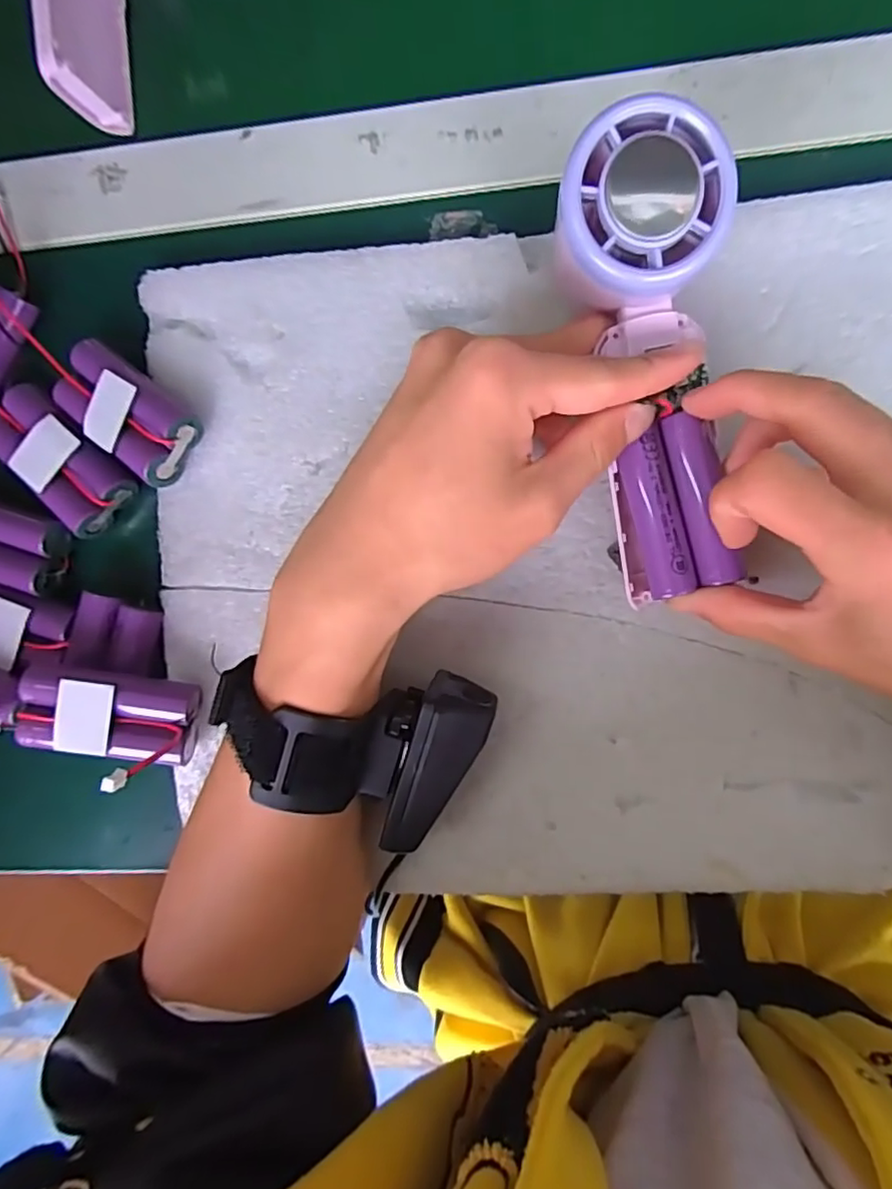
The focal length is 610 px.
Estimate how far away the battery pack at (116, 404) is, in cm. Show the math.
Endpoints: (69, 354), (194, 445)
Actual size ≈ 6.8 cm
Apparent size = √((194 − 69)² + (445 − 354)²) = 155 px
Depth = focal length × actual size ÷ apparent size = 610 × 6.8 ÷ 155 = 26.8 cm
